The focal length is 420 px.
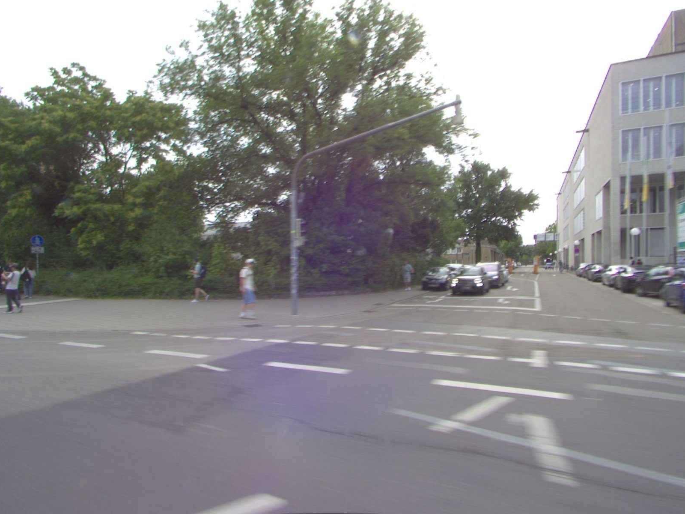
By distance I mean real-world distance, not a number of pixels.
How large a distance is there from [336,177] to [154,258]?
1038 cm

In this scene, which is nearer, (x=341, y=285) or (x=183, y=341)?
(x=183, y=341)

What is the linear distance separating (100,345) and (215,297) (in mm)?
10159

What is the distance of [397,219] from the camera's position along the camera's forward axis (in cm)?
3027

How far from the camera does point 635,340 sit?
31.0 feet

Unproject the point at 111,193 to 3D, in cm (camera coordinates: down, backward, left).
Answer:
(-336, -2287, 1279)

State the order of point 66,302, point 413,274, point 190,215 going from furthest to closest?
point 413,274, point 190,215, point 66,302

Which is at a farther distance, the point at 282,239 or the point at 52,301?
the point at 282,239

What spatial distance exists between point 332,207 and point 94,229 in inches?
503

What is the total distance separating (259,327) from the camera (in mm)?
11614

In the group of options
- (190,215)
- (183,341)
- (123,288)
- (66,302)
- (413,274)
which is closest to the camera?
(183,341)

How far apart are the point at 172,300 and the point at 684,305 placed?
1894 centimetres

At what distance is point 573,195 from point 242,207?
7006 cm

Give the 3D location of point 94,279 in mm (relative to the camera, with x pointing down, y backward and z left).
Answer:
(1006, -19418, 11709)

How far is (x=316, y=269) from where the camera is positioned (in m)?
21.4

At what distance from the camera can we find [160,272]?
62.6ft

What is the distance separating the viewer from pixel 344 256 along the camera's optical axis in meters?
22.7

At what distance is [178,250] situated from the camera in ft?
62.3

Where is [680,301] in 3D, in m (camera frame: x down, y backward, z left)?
(1.47, -14.75, -11.51)

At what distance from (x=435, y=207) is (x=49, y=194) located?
27554 millimetres

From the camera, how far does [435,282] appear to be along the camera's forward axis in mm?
26722

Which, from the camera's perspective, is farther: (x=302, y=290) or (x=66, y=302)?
(x=302, y=290)

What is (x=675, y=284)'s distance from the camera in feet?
50.8
